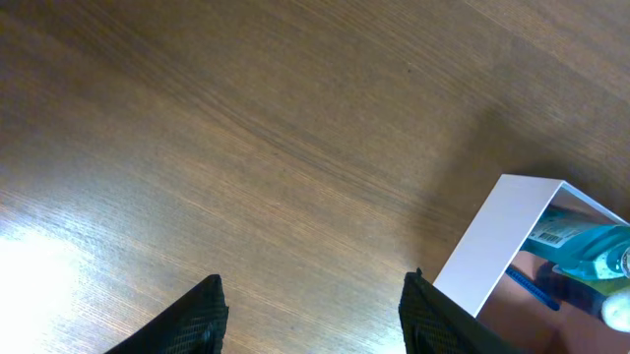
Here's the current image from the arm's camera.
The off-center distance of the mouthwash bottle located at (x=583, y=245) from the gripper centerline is 10.1 inches to the right.
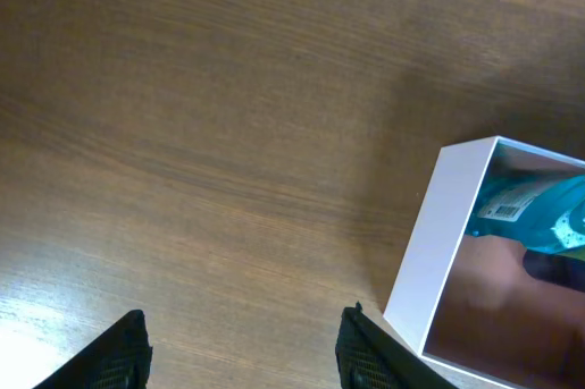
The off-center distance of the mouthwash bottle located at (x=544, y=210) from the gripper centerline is 8.6 inches to the right.
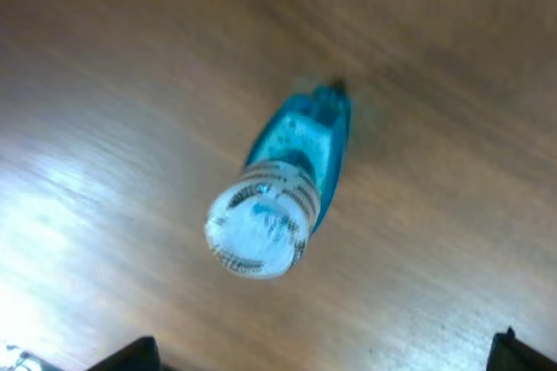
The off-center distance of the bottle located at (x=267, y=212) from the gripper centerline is 0.7 inches to the left.
